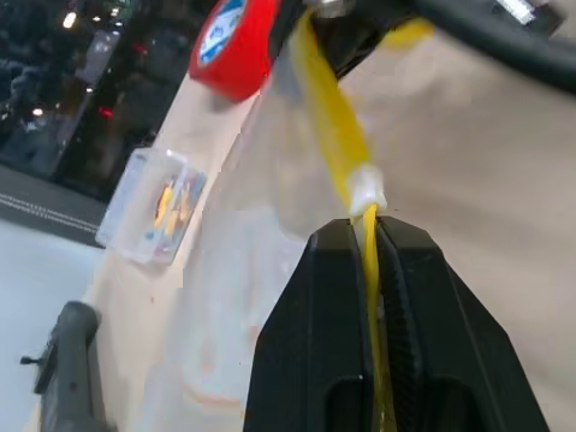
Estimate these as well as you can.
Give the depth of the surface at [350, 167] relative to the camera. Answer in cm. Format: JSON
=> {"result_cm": 10.3}
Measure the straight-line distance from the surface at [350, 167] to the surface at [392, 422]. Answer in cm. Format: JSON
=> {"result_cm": 5.2}
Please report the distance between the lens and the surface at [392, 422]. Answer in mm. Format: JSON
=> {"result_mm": 72}
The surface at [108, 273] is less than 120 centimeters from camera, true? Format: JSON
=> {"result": true}
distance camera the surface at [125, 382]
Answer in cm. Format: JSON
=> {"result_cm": 41.9}
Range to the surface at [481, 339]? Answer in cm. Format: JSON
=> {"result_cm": 6.4}
